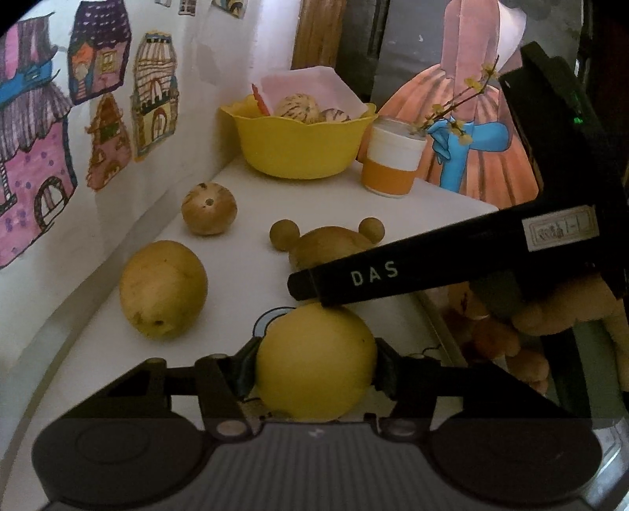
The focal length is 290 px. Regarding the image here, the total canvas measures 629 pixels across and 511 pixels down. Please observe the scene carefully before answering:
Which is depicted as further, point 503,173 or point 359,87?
point 503,173

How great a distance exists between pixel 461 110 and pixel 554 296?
715 millimetres

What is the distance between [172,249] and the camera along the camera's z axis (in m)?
0.15

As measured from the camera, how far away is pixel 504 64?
1.623 feet

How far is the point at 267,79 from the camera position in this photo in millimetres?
299

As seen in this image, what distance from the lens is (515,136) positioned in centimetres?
61.4

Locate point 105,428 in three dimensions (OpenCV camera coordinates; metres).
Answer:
(-0.050, 0.037, 0.048)

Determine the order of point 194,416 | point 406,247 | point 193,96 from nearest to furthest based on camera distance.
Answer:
point 406,247, point 194,416, point 193,96

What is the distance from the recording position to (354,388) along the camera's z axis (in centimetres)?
11.4

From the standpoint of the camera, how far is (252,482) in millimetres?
42

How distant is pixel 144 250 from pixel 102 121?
0.09m

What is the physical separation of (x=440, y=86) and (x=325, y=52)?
361 millimetres

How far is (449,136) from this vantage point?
649 millimetres

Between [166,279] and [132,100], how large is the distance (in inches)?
5.10

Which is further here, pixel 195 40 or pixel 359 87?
pixel 359 87

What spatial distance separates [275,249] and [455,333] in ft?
0.54

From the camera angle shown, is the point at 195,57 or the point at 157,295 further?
the point at 195,57

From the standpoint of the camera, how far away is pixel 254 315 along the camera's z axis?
191 mm

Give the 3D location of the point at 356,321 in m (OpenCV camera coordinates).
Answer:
(0.018, 0.022, 0.126)

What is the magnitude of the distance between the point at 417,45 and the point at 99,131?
28.01 inches

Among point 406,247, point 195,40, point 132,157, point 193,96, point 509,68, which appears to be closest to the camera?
point 406,247

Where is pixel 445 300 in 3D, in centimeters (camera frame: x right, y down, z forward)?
(10.9, 2.4, 23.1)

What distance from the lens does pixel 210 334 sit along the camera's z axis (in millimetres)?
172
